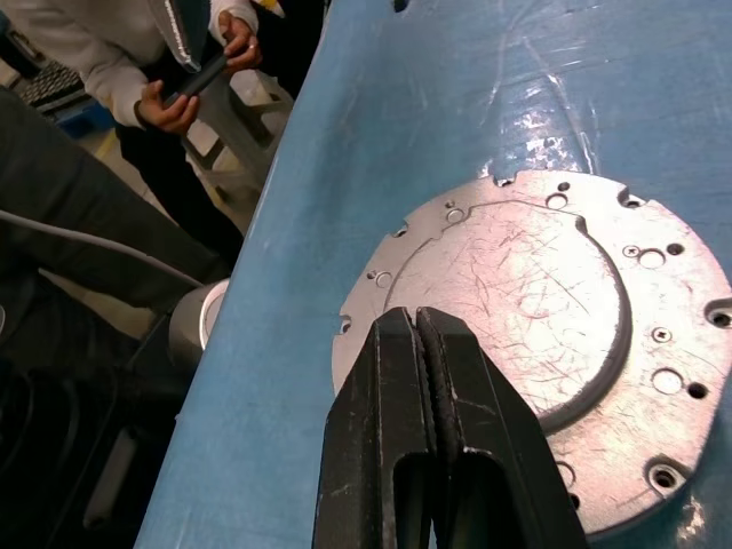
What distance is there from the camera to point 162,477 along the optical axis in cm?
18.5

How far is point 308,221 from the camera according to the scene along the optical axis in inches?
8.97

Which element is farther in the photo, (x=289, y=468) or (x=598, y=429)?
(x=289, y=468)

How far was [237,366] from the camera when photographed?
0.199 metres

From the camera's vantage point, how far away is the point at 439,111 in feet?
0.757

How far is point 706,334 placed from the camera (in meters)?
0.097

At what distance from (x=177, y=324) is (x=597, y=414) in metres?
0.328

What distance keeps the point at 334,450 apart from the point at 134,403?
10.66 inches

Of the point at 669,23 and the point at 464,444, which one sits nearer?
the point at 464,444

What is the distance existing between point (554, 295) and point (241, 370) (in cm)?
13.7

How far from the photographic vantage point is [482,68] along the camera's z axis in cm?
23.5

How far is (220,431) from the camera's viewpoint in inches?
7.30

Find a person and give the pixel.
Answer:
[168, 60]

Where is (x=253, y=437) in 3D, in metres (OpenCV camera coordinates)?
(-0.042, 0.061, 0.178)

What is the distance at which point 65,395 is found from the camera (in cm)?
25.9

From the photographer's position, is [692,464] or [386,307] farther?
[386,307]

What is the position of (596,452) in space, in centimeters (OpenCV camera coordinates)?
(4.9, 3.6, 9.4)

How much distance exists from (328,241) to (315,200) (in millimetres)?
31
